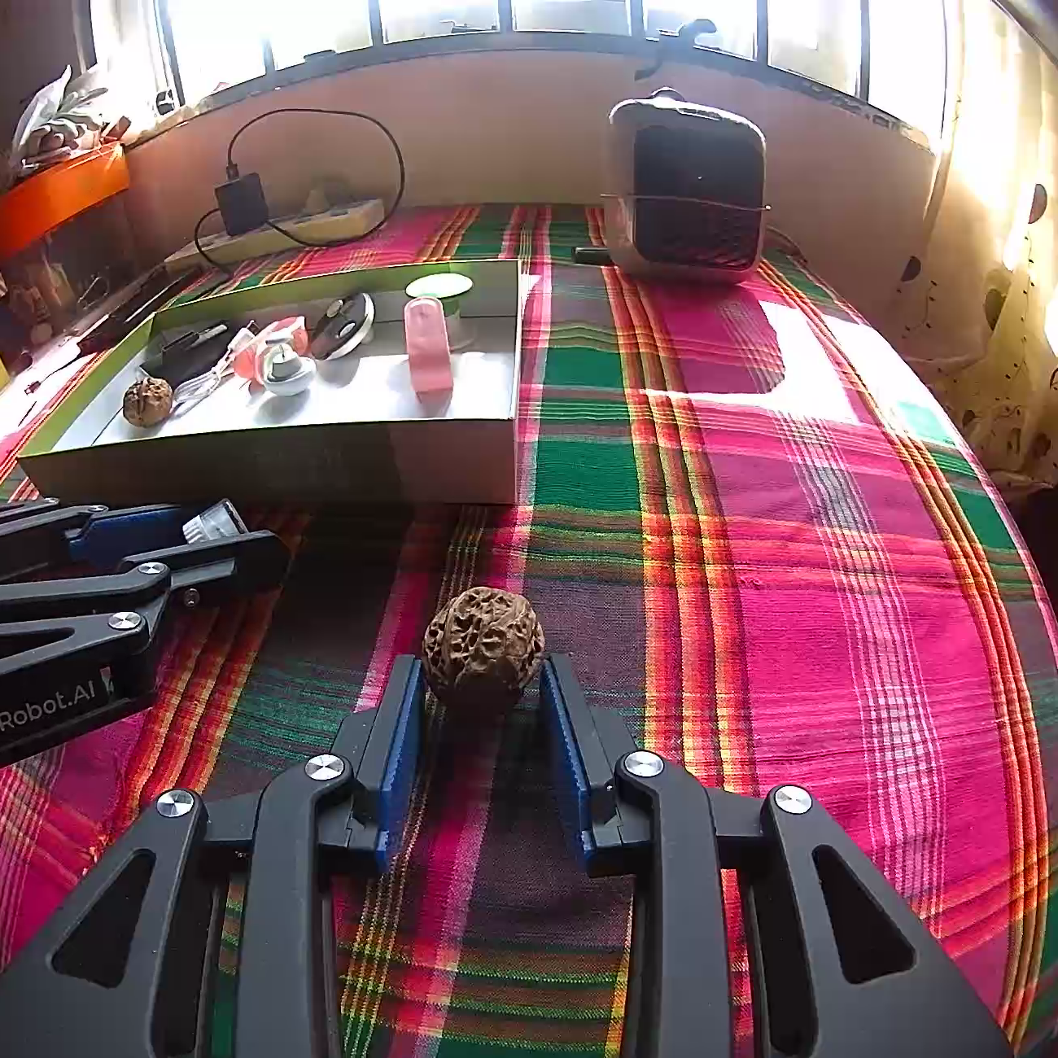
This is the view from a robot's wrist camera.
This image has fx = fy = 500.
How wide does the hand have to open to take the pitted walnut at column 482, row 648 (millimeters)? ~29 mm
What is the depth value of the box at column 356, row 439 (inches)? ~5.9 in
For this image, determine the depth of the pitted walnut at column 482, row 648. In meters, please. ~0.108 m
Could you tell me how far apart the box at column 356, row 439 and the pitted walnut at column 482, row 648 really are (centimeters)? ~8.0 cm
